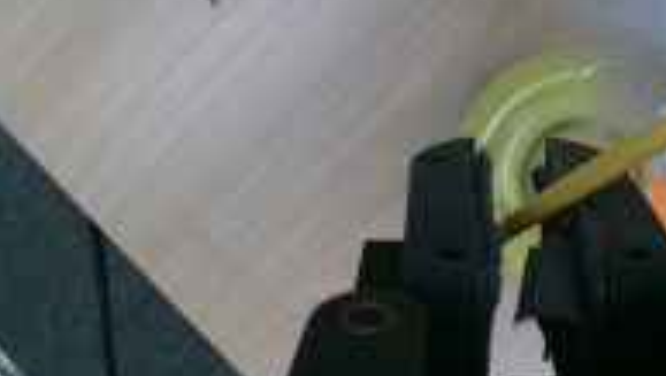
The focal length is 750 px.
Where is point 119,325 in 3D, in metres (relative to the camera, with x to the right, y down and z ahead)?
(-0.292, 0.192, 1.104)

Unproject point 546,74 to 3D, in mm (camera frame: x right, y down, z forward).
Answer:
(74, -39, 249)

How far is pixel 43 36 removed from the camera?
13.69 inches

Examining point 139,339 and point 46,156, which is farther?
point 139,339

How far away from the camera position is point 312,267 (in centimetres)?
32.6

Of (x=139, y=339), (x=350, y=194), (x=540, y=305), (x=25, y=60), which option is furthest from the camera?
(x=139, y=339)

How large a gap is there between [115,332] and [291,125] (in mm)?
866

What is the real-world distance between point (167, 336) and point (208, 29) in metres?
0.827

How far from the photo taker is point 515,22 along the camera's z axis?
0.945 ft

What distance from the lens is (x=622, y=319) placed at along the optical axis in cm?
7.8

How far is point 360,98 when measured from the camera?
31.0 cm

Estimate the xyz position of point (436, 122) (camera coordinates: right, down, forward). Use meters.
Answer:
(0.043, -0.027, 0.302)

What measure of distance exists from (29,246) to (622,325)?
1.139 metres

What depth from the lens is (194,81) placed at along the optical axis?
13.00 inches

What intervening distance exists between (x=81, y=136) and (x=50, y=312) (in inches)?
33.58

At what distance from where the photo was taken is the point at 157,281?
34.9cm

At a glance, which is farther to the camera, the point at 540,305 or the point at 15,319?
the point at 15,319

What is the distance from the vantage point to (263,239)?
331mm

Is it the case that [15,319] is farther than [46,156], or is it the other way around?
[15,319]

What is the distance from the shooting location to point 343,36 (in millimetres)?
309

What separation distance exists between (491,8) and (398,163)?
7.3cm

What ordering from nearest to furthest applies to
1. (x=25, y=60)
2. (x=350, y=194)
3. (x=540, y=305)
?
1. (x=540, y=305)
2. (x=350, y=194)
3. (x=25, y=60)

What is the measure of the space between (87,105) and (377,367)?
305 millimetres
